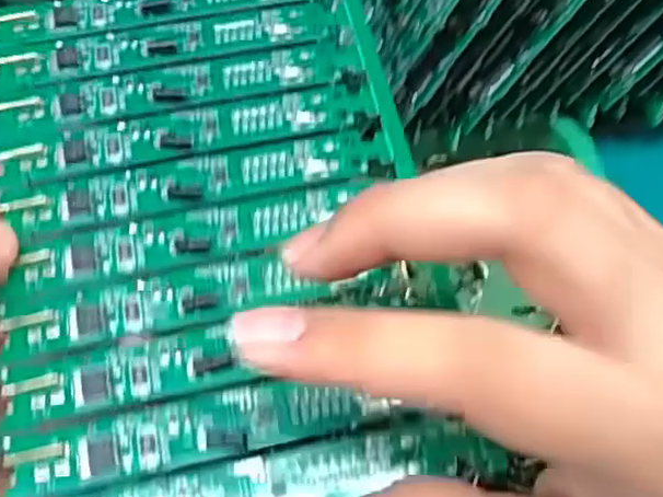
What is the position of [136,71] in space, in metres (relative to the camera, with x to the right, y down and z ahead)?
(-0.058, -0.053, 0.209)

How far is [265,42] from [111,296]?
0.092 m

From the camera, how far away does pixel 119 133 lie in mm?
199

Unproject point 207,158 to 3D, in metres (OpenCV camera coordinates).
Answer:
(-0.035, -0.025, 0.196)

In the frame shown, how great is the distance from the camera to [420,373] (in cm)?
11.3

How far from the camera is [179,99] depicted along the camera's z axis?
0.205 metres

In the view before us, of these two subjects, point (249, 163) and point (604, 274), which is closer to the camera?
point (604, 274)

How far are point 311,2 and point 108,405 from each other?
13.7 centimetres

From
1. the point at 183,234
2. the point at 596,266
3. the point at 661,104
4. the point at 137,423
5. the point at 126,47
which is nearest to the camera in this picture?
the point at 596,266

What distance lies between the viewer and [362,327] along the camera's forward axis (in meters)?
0.119

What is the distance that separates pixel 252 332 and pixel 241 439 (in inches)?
2.04

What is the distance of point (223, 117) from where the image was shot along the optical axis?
0.202 meters

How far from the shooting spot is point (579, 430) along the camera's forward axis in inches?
4.38

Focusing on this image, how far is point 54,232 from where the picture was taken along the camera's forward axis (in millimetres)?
184

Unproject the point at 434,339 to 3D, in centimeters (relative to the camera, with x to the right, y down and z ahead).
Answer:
(1.7, 1.5, 11.5)

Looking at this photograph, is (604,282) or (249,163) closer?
(604,282)

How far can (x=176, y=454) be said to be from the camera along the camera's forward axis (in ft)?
0.531

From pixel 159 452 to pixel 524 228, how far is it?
10.0 centimetres

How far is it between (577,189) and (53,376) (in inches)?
4.99

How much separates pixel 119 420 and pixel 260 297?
0.045 metres

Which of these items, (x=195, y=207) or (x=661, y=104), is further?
(x=661, y=104)

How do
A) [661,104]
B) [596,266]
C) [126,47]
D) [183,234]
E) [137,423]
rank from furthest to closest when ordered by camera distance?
[661,104]
[126,47]
[183,234]
[137,423]
[596,266]

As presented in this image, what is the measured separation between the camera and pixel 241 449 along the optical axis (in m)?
0.163
